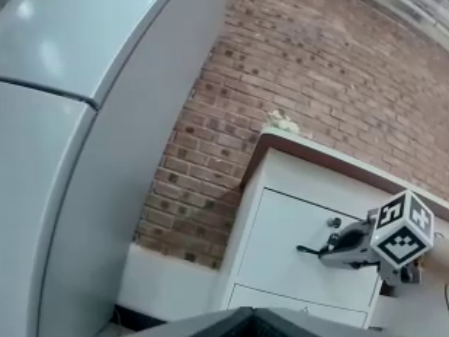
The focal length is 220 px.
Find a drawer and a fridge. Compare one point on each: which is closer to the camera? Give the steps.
Drawer: at (285, 222), depth ≈ 41.4 cm
Fridge: at (69, 96), depth ≈ 30.4 cm
Depths: 30.4 < 41.4
Closer: fridge
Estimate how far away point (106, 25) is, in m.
0.324
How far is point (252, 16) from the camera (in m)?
1.056
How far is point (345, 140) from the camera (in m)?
1.066
